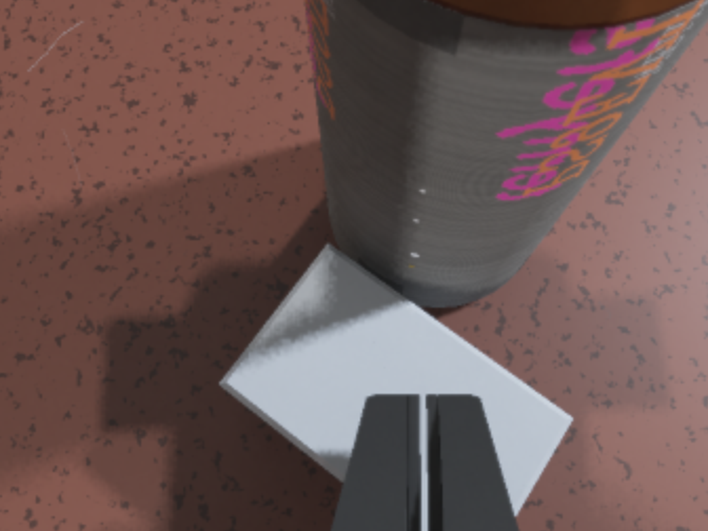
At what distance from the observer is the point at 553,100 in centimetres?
8.3

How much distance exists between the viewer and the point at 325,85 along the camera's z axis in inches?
4.33

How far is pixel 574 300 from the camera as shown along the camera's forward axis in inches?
7.65

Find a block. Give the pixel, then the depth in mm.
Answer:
[380, 350], 156 mm

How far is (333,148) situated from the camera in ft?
0.424

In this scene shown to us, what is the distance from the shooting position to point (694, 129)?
20.5 cm
